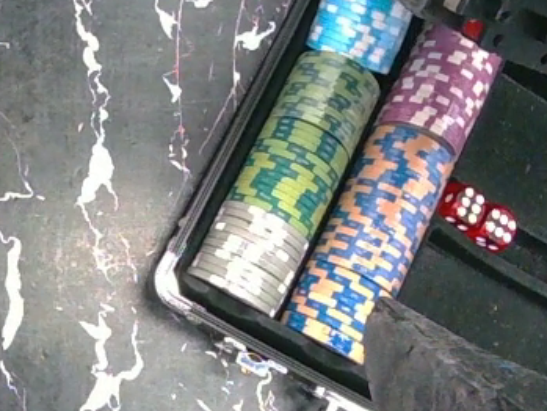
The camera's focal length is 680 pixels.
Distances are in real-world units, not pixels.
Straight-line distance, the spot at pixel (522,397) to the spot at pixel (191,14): 27 centimeters.
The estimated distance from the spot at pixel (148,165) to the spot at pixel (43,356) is 10 centimeters.
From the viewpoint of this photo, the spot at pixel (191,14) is 32 centimeters away.
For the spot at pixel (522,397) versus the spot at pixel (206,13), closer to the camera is the spot at pixel (522,397).
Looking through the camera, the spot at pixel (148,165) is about 31 centimeters away.
